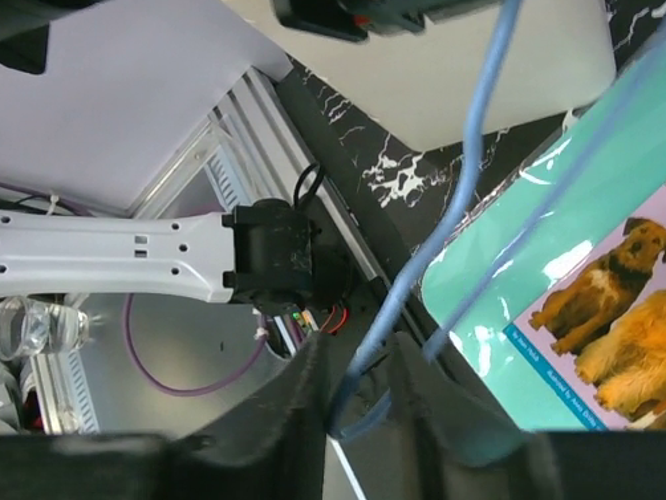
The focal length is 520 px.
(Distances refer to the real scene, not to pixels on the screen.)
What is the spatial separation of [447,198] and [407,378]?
0.40 metres

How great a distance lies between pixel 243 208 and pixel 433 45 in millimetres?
185

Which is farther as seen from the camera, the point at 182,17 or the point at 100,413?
the point at 100,413

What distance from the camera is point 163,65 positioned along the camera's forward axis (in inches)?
24.64

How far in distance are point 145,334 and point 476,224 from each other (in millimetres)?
467

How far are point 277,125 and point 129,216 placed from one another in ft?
0.92

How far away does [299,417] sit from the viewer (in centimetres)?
8.6

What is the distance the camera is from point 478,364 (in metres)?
0.43

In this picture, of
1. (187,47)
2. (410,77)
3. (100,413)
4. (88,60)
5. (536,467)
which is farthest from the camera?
(100,413)

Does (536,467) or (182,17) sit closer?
(536,467)

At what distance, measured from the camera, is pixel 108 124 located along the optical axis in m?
0.65

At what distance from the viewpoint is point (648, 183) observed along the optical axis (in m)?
0.38

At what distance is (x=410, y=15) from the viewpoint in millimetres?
102

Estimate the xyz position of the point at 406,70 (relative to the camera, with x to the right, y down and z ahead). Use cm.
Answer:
(5.3, -12.9, 37.7)

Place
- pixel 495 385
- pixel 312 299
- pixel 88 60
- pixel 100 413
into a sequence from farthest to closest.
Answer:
pixel 100 413 → pixel 88 60 → pixel 312 299 → pixel 495 385

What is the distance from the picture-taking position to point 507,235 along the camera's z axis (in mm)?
436

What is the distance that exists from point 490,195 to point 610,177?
9.8 cm

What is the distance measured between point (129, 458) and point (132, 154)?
727 mm

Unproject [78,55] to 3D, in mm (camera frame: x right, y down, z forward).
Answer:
(-268, -206, 572)

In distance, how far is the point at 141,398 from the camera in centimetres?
67.6

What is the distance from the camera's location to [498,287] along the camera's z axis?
0.43 metres

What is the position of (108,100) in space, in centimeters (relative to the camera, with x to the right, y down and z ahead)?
(-26.2, -17.4, 62.8)

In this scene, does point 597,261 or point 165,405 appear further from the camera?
point 165,405
